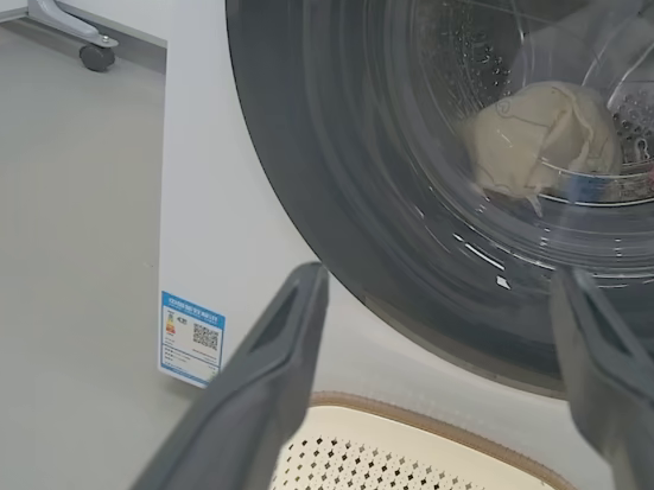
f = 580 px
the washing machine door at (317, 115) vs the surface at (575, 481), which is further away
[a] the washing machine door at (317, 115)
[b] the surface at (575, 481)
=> [b] the surface at (575, 481)
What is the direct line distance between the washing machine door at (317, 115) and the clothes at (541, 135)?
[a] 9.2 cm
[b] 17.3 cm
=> [b] 17.3 cm
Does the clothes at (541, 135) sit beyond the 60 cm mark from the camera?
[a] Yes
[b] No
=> [b] No
